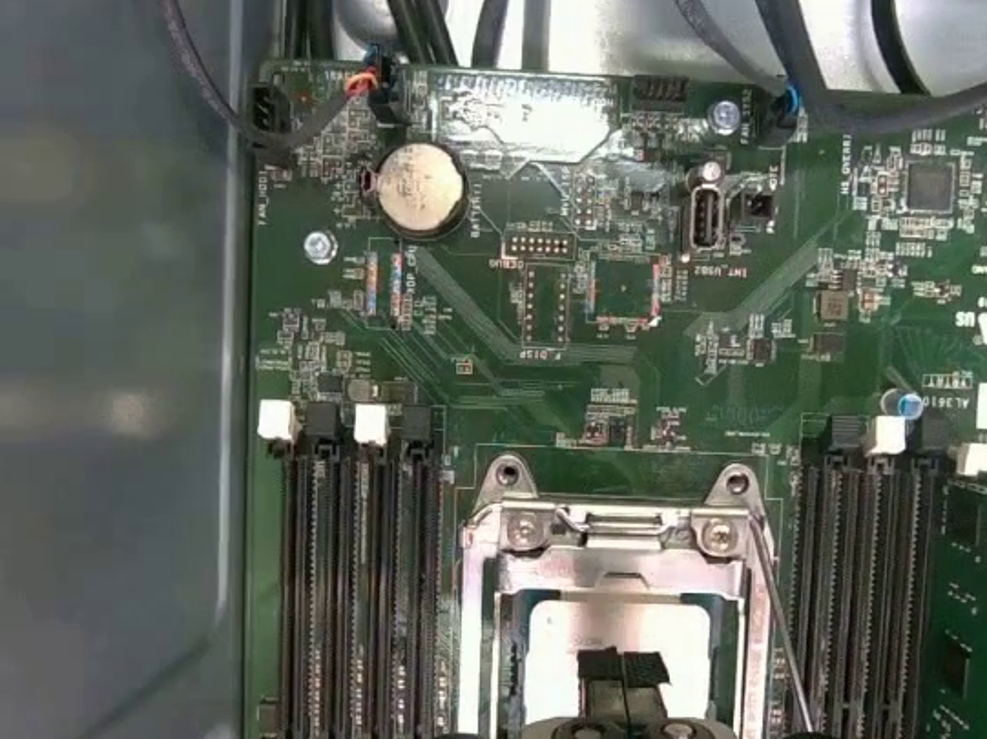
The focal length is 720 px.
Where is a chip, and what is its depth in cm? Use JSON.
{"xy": [931, 181], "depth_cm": 17.8}
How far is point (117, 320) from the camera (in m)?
0.126
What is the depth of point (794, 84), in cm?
14.8
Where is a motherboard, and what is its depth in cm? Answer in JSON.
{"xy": [599, 336], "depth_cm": 17.7}
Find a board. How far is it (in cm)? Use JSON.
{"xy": [562, 333], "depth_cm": 17.6}
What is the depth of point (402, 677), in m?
0.177
